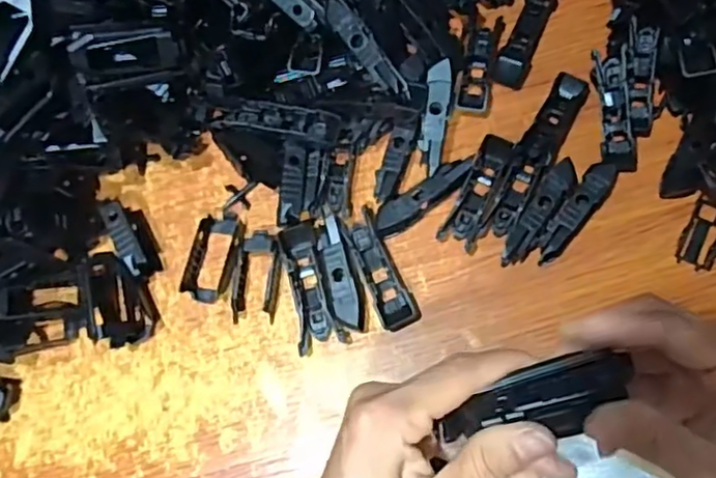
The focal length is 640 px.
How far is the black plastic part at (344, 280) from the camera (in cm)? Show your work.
Edges: (329, 213), (357, 332)
Real span: about 6.5 cm
Span in pixels = sqrt((357 - 329)^2 + (332 - 213)^2) = 122 px
Depth = focal length * real span / span in pixels = 640 * 6.5 / 122 = 34.1 cm
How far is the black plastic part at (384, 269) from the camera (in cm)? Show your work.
Edges: (362, 209), (410, 324)
Real span: about 6.8 cm
Span in pixels = sqrt((410 - 362)^2 + (324 - 209)^2) = 125 px
Depth = focal length * real span / span in pixels = 640 * 6.8 / 125 = 34.8 cm
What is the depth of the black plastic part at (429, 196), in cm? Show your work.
Edges: (375, 228), (472, 166)
Real span: about 6.4 cm
Span in pixels = sqrt((472 - 375)^2 + (228 - 166)^2) = 115 px
Depth = focal length * real span / span in pixels = 640 * 6.4 / 115 = 35.6 cm
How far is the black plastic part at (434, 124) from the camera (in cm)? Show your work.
Edges: (444, 58), (428, 175)
Real span: about 6.5 cm
Span in pixels = sqrt((444 - 428)^2 + (175 - 58)^2) = 118 px
Depth = focal length * real span / span in pixels = 640 * 6.5 / 118 = 35.3 cm
